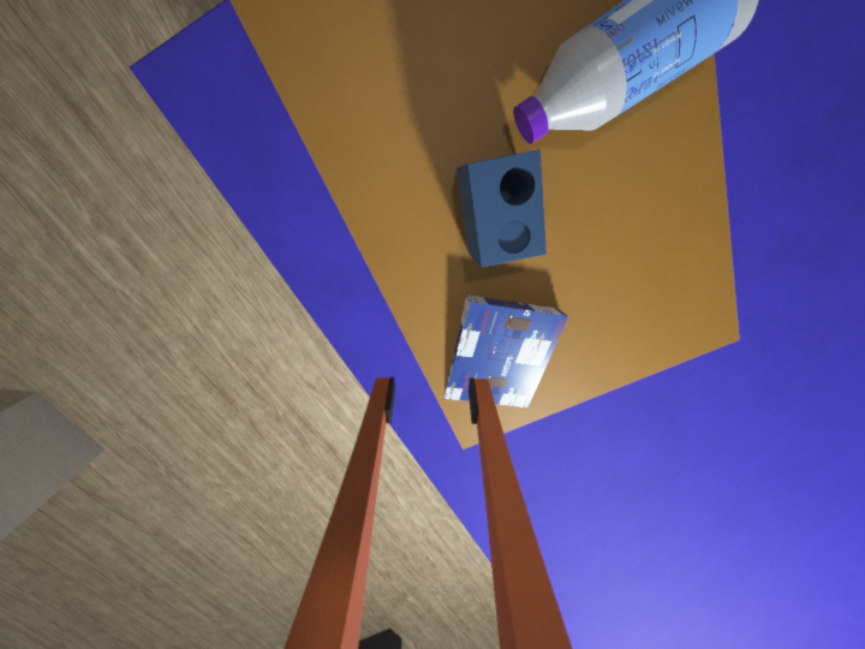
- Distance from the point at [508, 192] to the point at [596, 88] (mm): 95 mm
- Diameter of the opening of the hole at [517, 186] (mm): 27 mm
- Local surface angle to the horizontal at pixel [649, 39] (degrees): 4 deg
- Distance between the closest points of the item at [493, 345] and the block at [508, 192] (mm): 41 mm
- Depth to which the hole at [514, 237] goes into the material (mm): 5 mm
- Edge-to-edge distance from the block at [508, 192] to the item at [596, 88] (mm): 6 mm
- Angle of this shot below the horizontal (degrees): 68 deg
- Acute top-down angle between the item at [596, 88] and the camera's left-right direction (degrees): 32 deg
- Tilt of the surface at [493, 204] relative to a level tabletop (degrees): 0 deg
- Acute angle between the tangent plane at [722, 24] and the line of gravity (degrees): 60 deg
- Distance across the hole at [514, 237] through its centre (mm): 26 mm
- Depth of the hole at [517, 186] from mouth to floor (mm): 49 mm
